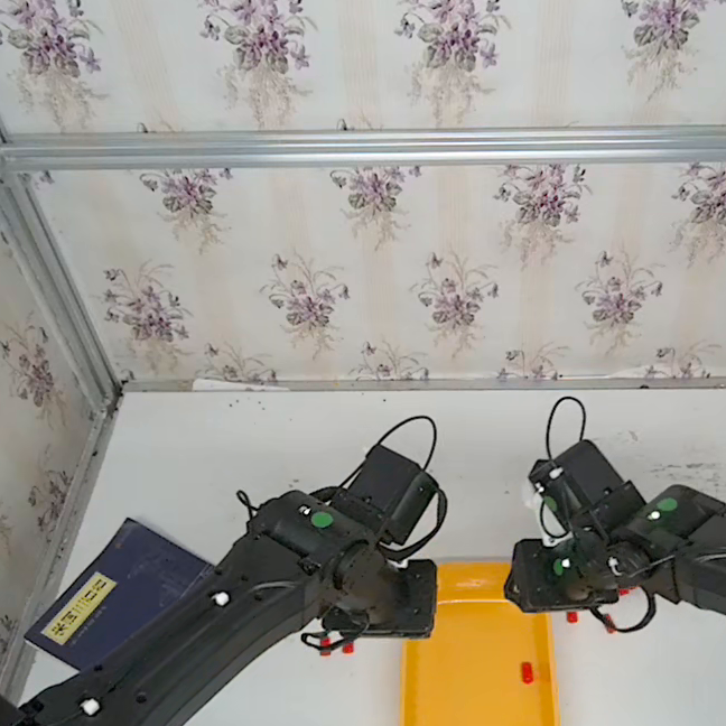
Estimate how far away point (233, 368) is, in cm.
124.1
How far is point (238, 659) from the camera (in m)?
0.51
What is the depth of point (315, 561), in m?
0.55
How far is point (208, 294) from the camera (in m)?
1.15
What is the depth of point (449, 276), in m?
1.14
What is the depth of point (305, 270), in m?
1.12
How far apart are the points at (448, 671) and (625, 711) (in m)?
0.20
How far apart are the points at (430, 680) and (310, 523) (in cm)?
41.0
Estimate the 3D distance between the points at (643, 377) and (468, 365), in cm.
27.2
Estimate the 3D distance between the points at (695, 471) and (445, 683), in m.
0.47
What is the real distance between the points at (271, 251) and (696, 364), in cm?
65.1
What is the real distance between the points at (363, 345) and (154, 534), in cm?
40.4
